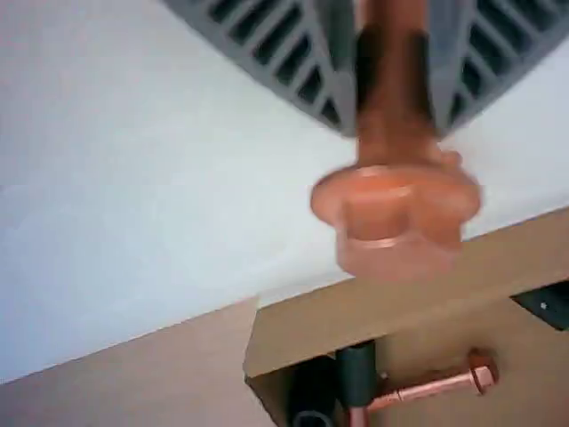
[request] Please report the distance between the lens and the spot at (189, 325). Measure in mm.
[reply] 272
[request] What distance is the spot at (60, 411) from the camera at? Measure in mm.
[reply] 243
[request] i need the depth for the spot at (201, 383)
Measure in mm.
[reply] 257
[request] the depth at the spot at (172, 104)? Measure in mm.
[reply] 236
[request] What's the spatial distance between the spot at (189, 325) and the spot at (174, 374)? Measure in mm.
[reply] 31
